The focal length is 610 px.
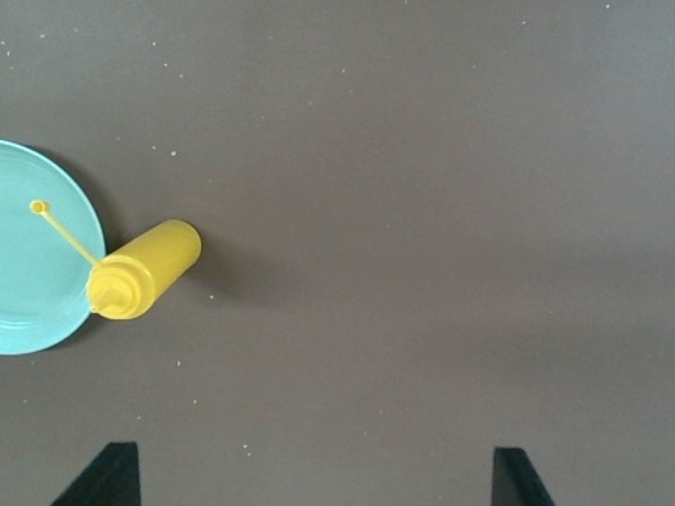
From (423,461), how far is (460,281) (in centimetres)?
19.1

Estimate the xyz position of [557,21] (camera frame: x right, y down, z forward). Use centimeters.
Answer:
(18.9, -20.0, 50.5)

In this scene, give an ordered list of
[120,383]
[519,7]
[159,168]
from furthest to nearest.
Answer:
[120,383] > [159,168] > [519,7]

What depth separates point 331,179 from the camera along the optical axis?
54.3 centimetres

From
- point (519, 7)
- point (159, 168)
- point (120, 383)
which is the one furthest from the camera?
point (120, 383)

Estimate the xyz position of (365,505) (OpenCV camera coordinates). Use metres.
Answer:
(0.029, 0.258, 0.619)

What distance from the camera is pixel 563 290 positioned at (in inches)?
22.01

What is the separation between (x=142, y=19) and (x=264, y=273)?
0.246 m

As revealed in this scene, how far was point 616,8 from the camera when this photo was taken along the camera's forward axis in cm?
50.0

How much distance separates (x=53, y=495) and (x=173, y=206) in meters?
0.334

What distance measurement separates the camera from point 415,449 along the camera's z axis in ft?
1.976

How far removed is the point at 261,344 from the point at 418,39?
0.315m

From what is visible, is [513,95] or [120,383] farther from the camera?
[120,383]

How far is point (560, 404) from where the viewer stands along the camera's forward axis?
0.585m

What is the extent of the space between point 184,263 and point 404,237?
0.195m

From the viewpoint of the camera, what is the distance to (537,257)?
553 mm

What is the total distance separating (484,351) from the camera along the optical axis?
22.65 inches

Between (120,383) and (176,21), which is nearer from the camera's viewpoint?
(176,21)

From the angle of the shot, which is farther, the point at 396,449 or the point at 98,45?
the point at 396,449

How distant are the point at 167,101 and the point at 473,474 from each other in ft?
1.519

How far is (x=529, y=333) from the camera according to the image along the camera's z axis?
57.0 centimetres

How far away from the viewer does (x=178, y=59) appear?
525mm

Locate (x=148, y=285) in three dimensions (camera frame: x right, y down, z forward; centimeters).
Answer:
(-13.2, 2.3, 42.9)
